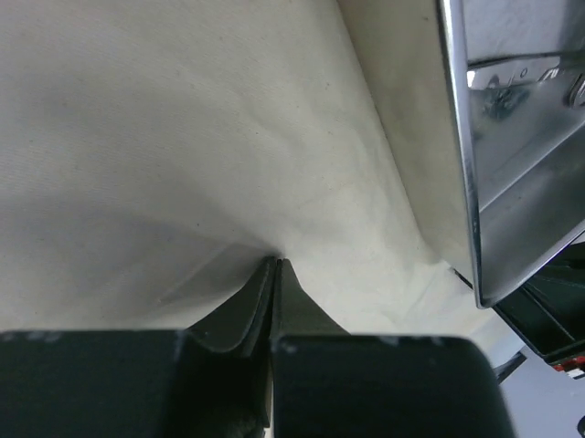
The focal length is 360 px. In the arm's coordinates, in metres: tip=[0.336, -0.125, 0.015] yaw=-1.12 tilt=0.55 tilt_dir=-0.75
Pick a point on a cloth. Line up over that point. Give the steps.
Cloth: at (189, 139)
Spot straight below the gripper: (276, 262)
Error right in the picture ≈ -0.027 m
Error up in the picture ≈ 0.064 m
Picture right, in the arm's axes = (cos(yaw), sin(yaw)) = (cos(-1.12), sin(-1.12)) = (0.436, -0.900)
Picture up, in the arm's axes = (-sin(yaw), cos(yaw)) = (0.900, 0.436)
Move = error right × picture right + error up × picture up = -0.027 × (0.436, -0.900) + 0.064 × (0.900, 0.436) = (0.046, 0.052) m
New position = tip + move = (0.336, -0.125) + (0.046, 0.052) = (0.382, -0.073) m
Length of the move = √(0.046² + 0.052²) = 0.069 m
Lined up to begin with (within 0.02 m)? 0.069 ≥ 0.02, so no
